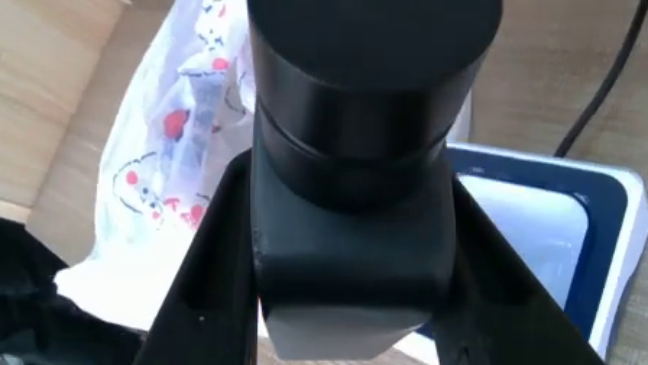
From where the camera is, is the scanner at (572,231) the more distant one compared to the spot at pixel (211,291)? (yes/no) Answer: yes
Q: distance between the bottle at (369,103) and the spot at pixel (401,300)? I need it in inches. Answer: 1.6 in
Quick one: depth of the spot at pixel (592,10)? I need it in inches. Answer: 10.8 in
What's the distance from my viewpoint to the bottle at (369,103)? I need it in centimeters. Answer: 5.4 cm
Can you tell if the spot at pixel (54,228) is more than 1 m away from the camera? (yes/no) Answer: no
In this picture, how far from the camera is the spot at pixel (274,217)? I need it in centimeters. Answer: 8.0 cm
